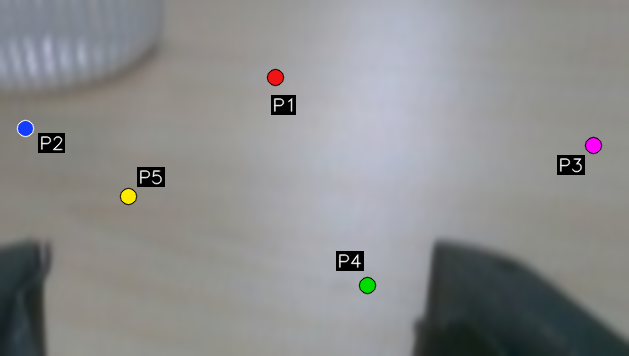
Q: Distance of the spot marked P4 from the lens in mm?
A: 214 millimeters
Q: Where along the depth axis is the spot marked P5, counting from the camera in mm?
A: 249 millimeters
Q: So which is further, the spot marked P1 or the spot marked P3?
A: the spot marked P1
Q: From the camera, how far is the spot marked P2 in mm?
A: 291 millimeters
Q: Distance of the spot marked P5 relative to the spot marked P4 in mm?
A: 89 millimeters
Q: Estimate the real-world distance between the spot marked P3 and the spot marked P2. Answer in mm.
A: 212 millimeters
